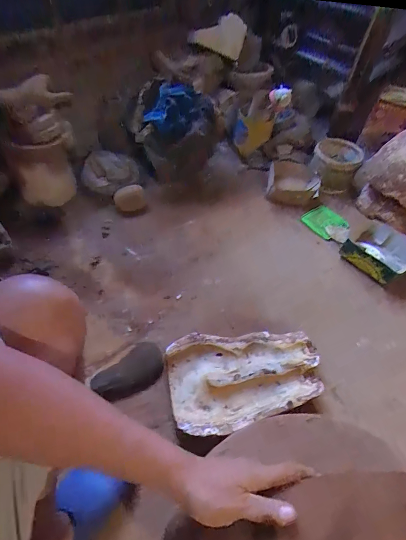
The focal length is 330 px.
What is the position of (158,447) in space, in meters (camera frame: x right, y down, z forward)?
(-0.048, 0.190, 0.354)

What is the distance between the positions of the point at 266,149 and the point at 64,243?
0.851m

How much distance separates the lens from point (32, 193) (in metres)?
1.150

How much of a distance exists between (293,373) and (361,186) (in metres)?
0.772

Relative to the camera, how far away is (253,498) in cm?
34.6

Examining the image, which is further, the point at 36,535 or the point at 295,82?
the point at 295,82

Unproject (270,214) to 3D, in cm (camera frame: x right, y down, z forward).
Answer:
(24.9, -20.7, 122.7)

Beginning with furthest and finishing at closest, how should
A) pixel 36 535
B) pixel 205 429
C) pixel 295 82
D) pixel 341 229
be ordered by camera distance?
pixel 295 82, pixel 341 229, pixel 205 429, pixel 36 535

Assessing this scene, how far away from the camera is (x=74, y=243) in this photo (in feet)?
3.668

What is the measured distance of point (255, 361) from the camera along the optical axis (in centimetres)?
79.7

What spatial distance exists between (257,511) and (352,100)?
1.446 metres

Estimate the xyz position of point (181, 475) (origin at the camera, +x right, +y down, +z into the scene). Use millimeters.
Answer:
(-23, 215, 346)

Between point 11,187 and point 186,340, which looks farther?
point 11,187

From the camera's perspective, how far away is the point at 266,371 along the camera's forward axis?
0.765m

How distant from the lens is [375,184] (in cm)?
115.5

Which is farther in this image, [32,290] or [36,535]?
[36,535]

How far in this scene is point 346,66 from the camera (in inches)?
48.92

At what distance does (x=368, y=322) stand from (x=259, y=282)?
1.073ft

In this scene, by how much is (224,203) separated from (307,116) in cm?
50.2

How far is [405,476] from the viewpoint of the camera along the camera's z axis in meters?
0.372

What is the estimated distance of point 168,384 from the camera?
775mm

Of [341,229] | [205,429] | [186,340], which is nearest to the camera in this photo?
[205,429]

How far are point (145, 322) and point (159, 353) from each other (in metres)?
0.121
